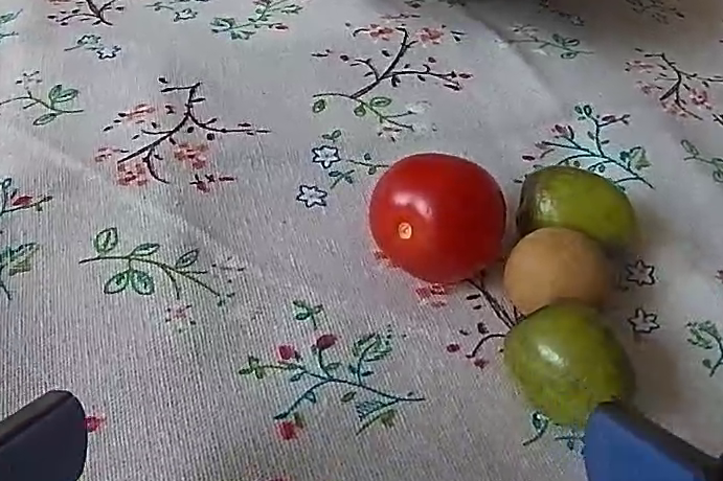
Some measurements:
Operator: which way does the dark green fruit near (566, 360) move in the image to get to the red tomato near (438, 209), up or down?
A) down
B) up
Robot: B) up
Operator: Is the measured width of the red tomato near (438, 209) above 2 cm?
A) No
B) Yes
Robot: B) Yes
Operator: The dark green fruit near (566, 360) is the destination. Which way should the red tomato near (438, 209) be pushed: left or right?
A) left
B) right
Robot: B) right
